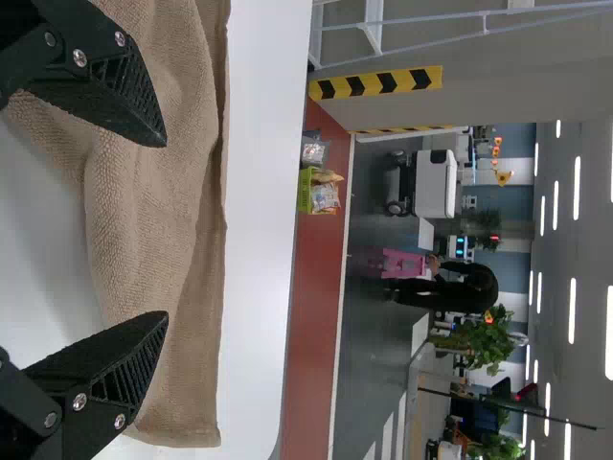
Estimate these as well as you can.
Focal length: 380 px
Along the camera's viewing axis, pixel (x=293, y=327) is 2.33 metres out.
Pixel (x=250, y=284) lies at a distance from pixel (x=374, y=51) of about 2.09 metres.
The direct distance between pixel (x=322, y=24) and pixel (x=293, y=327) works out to 1.88 metres.
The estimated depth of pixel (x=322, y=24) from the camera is 2.31 metres.
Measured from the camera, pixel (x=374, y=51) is 2.17 metres away.
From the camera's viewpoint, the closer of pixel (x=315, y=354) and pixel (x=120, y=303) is pixel (x=120, y=303).
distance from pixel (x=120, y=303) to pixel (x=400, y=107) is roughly 2.43 metres
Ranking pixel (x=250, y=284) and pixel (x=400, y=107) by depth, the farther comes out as pixel (x=400, y=107).
